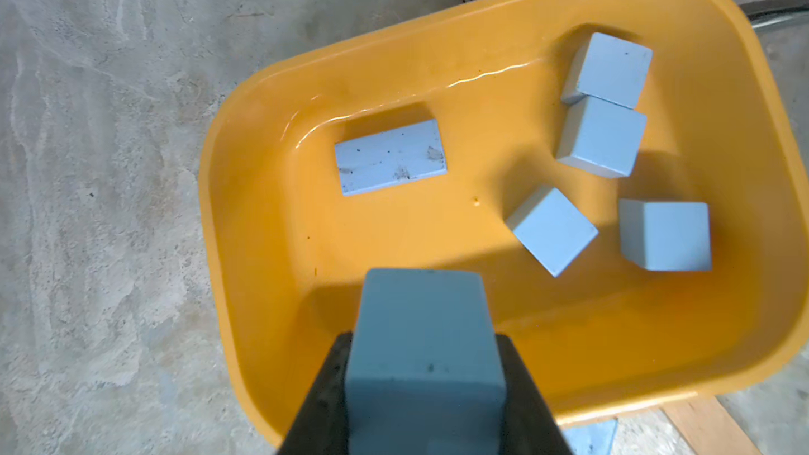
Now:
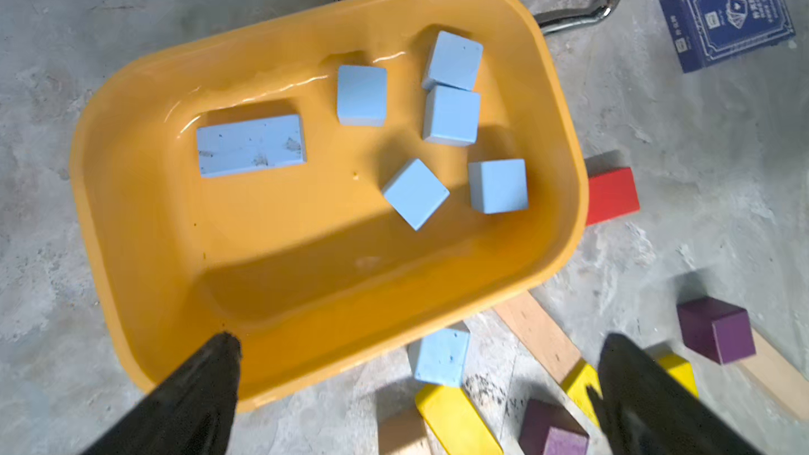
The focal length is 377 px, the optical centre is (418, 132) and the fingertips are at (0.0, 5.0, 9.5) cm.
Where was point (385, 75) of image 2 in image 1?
[520, 85]
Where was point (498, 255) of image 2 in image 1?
[664, 328]
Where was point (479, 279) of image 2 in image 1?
[641, 360]
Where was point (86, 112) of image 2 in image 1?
[218, 117]
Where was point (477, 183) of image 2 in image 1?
[635, 227]
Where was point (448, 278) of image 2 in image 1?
[590, 343]
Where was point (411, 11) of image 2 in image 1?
[559, 9]
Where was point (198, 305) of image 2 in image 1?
[307, 323]
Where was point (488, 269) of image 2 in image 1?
[652, 346]
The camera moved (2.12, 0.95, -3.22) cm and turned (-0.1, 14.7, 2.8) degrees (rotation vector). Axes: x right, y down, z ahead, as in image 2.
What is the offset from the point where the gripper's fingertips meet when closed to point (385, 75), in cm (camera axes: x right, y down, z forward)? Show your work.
Match in image 1: (520, 85)
Lens distortion: small
Corrected for the turn = (520, 85) rotated by (0.1, -14.7, -2.8) degrees = (419, 83)
Parallax in x = 419 - 385 = 34 px
Pixels from centre = 419 - 418 = 1 px
Depth = (focal length · move right - pixels from centre · move ahead) / parallax = (377 · 2.12 - 1 · (-3.22)) / 34 = (799.24 - (-3.22)) / 34 = 802.46 / 34 = 23.6 cm
Right of the camera ≈ -2.0 cm
Down from the camera ≈ -3.4 cm
From the fingertips = (right, down, depth) - fingertips = (-2.0, -3.4, 23.6) - (0.0, 5.0, 9.5) = (-2.0, -8.4, 14.1) cm
Would closing now pinch that exact spot? no
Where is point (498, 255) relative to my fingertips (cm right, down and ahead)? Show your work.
Match in image 1: (664, 328)
Lens distortion: small
Corrected for the turn = (664, 328) rotated by (0.1, -14.7, -2.8) degrees = (551, 295)
Parallax in x = 551 - 498 = 53 px
Pixels from centre = 551 - 418 = 133 px
Depth = (focal length · move right - pixels from centre · move ahead) / parallax = (377 · 2.12 - 133 · (-3.22)) / 53 = (799.24 - (-428.26)) / 53 = 1227.5 / 53 = 23.2 cm
Right of the camera ≈ 4.9 cm
Down from the camera ≈ 7.1 cm
From the fingertips = (right, down, depth) - fingertips = (4.9, 7.1, 23.2) - (0.0, 5.0, 9.5) = (4.9, 2.1, 13.7) cm
Would closing now pinch that exact spot? no
